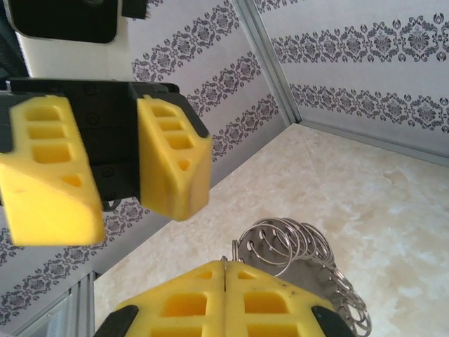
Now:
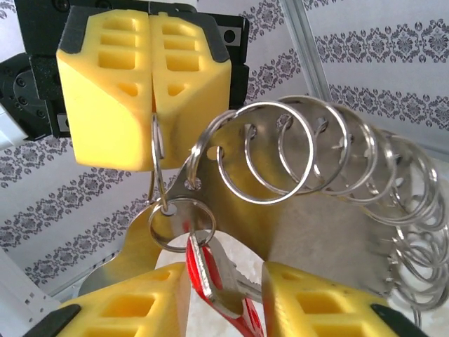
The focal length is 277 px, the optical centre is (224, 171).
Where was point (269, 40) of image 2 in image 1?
[226, 44]
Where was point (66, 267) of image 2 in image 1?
[39, 295]
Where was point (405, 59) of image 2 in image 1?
[356, 59]
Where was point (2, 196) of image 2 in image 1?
out of view
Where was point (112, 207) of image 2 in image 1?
hidden
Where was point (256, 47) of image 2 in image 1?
[214, 52]
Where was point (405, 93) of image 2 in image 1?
[359, 90]
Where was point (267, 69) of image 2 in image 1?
[227, 73]
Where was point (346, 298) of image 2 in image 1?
on the gripper
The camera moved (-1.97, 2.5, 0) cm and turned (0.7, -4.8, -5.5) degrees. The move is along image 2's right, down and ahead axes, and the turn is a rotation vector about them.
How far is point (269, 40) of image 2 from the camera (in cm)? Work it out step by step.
In image 1: (226, 44)
Lens distortion: small
Without the rotation = (226, 44) rotated by (-0.7, 4.8, 5.5) degrees = (261, 49)
Parallax in y = 49 − 40 = 9 px, too small to triangulate
Depth ≈ 70.6 cm
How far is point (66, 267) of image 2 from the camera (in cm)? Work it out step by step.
In image 1: (39, 295)
Lens distortion: small
Without the rotation = (39, 295) rotated by (-0.7, 4.8, 5.5) degrees = (60, 276)
Parallax in y = 276 − 267 = 9 px, too small to triangulate
Depth ≈ 75.0 cm
